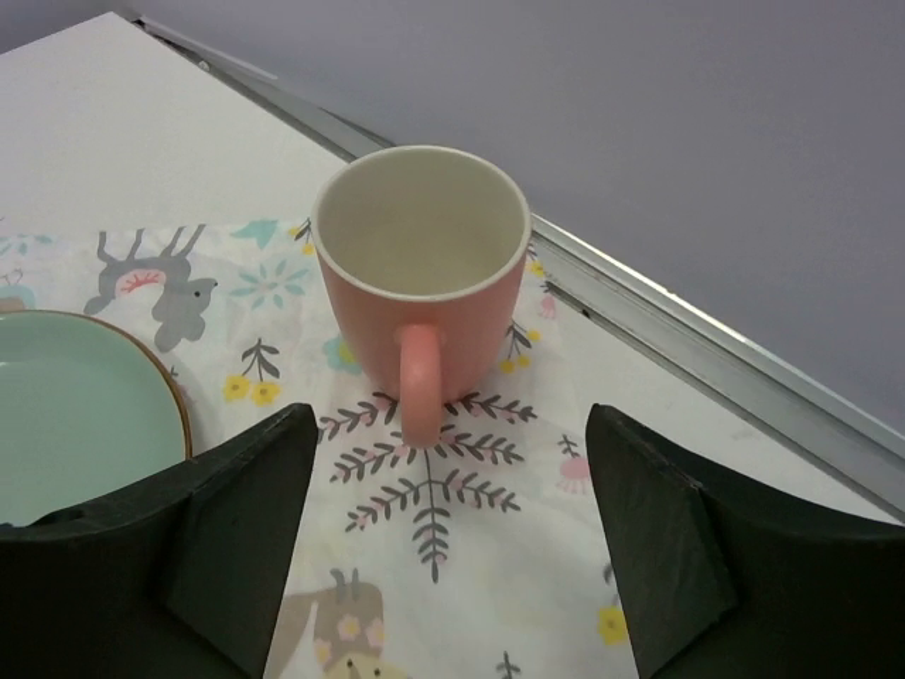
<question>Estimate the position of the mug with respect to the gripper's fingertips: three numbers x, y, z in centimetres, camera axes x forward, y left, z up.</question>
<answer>(9.2, 1.1, 6.8)</answer>
